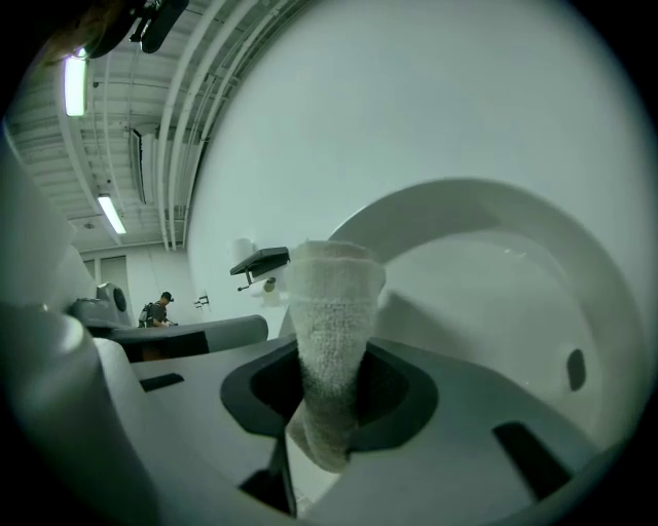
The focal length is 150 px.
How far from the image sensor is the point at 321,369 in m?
0.073

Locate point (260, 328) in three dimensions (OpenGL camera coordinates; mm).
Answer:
(-59, -56, -120)

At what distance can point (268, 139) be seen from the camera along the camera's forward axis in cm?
45.9

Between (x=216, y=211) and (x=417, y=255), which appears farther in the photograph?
(x=216, y=211)

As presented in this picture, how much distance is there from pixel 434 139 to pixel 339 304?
0.988ft

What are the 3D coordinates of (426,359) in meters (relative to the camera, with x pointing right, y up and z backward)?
(0.048, -0.049, -0.064)

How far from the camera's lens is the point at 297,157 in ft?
1.253

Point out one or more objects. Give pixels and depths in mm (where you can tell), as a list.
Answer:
- cloth [332, 330]: 72 mm
- lid [504, 298]

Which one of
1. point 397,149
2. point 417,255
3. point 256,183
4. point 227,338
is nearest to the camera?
point 227,338

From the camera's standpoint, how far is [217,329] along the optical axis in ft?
0.335

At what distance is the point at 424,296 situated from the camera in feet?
0.412

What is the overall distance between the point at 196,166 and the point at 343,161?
205.8 centimetres

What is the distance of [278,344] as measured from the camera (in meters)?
0.083

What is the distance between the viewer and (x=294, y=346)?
8.2 cm

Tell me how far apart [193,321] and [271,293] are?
352.3 centimetres

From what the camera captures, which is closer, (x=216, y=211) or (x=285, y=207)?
(x=285, y=207)

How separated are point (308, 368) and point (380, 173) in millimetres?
304

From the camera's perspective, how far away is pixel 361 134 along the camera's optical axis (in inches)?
10.42
